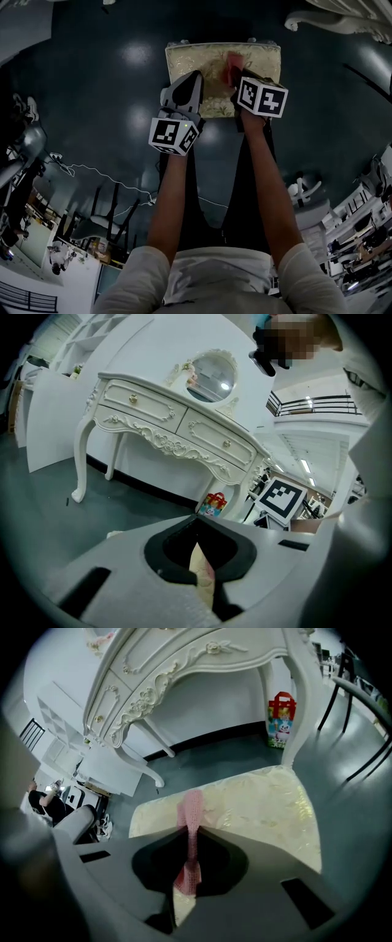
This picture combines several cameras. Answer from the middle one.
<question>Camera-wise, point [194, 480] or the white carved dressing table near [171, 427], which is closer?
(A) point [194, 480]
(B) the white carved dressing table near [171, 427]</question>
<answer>B</answer>
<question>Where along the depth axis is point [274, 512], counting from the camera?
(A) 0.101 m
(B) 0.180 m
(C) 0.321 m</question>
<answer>A</answer>
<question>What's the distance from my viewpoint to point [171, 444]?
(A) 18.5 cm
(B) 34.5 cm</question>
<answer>B</answer>
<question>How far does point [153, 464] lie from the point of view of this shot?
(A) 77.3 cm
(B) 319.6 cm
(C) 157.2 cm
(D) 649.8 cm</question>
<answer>A</answer>
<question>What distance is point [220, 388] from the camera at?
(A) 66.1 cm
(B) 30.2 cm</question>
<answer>A</answer>
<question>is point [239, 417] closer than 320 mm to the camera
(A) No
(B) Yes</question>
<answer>A</answer>
